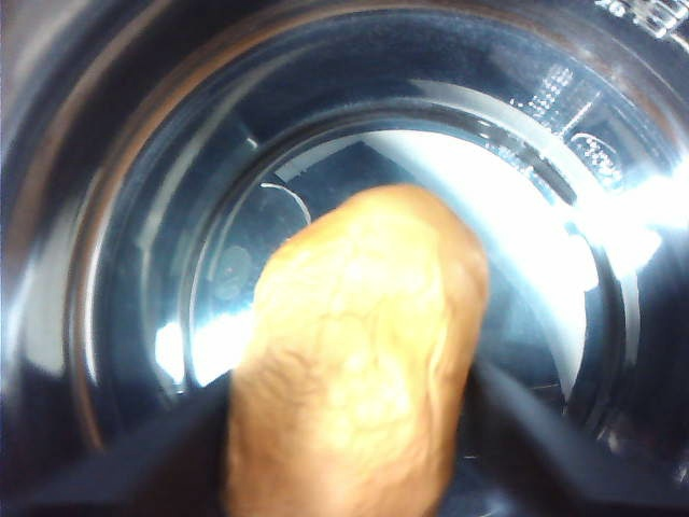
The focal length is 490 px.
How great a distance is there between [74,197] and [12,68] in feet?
0.13

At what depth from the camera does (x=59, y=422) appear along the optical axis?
0.447 feet

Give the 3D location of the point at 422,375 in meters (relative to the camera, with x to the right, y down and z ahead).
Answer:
(0.013, 0.022, 0.091)

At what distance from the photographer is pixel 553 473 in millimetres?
81

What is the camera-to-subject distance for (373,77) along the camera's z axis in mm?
150

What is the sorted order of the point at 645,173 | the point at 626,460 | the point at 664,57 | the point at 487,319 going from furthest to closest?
the point at 487,319
the point at 645,173
the point at 664,57
the point at 626,460

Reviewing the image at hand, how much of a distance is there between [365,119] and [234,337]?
0.09 metres

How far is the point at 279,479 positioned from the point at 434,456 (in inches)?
1.16

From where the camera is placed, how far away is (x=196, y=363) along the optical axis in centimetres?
16.2

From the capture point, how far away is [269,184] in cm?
16.6

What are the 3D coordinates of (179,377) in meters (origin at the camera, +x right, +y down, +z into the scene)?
(-0.057, 0.039, 0.159)

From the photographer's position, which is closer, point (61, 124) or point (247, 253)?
point (61, 124)

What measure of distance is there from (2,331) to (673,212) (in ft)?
0.58

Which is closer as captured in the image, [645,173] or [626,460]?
[626,460]

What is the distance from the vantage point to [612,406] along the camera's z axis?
0.14 metres

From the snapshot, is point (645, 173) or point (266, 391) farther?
point (645, 173)

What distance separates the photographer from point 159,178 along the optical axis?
150 millimetres

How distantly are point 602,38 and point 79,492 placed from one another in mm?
138

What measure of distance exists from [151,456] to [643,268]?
0.427ft

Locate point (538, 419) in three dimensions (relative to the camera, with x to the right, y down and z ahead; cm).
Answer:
(3.5, 3.1, 9.2)

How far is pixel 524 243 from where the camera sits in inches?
6.11

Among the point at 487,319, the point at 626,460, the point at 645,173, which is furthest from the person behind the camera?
the point at 487,319

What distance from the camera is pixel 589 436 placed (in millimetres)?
86
